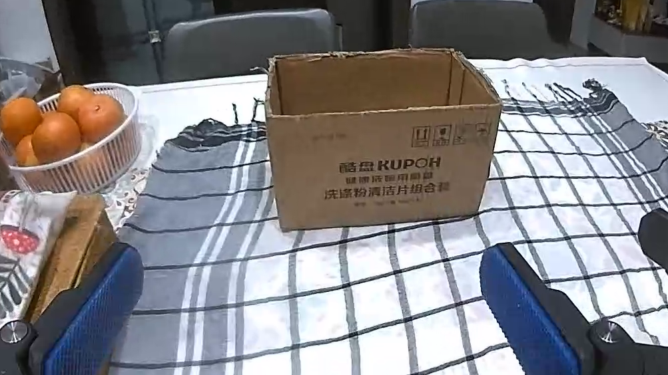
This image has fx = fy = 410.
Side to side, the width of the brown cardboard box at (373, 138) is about 22.4 centimetres.
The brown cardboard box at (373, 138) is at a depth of 38.2 centimetres.
